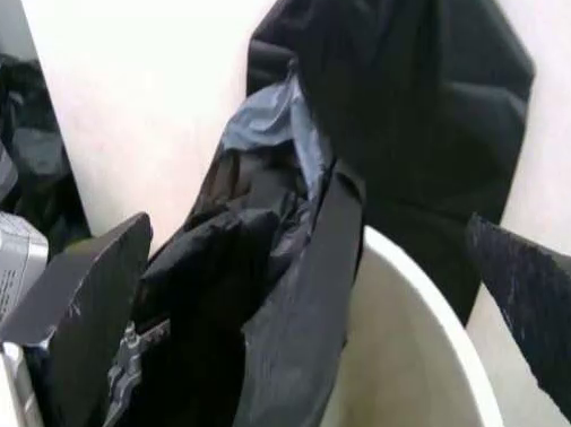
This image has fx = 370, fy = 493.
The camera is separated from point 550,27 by 336 millimetres.
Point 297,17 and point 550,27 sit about 235 millimetres from each other.
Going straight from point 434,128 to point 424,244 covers 111 millimetres.
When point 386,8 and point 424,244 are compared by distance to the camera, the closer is point 386,8.
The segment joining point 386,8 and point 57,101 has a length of 608 millimetres.
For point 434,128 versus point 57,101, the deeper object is point 57,101.
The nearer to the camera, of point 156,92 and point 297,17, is point 297,17.
